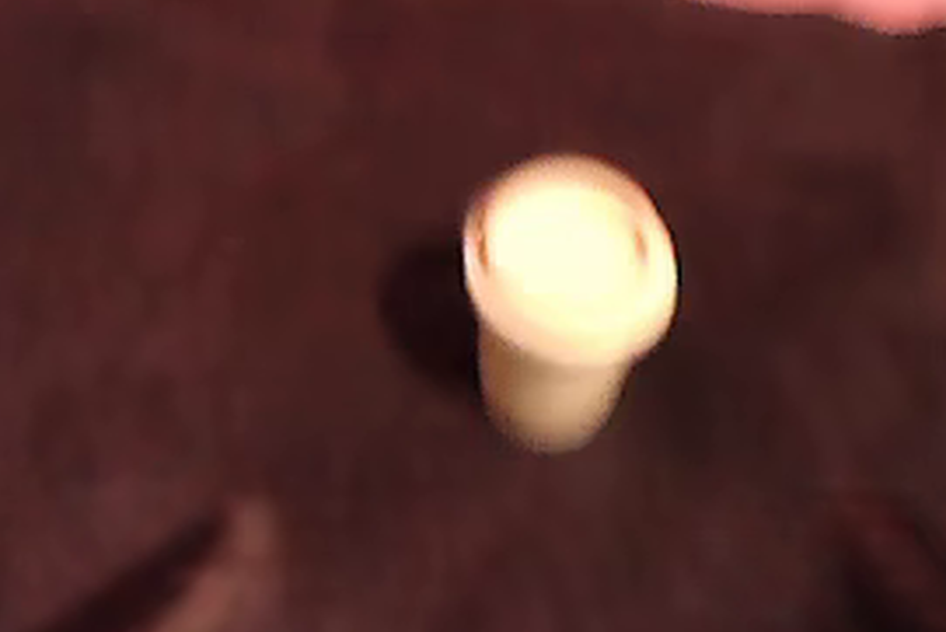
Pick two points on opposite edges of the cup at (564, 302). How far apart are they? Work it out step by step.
Actual size ≈ 3.3 cm
Edges: (478, 315), (675, 286)
Size in pixels = sqrt((675 - 478)^2 + (315 - 286)^2) = 199 px
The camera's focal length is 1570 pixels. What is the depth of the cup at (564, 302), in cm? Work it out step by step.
Depth = focal length * actual size / size in pixels = 1570 * 3.3 / 199 = 26.0 cm
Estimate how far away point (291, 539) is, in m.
0.267
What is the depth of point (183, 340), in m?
0.292
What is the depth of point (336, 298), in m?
0.301
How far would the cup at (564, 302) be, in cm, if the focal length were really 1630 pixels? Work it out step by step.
Depth = focal length * actual size / size in pixels = 1630 * 3.3 / 199 = 27.0 cm
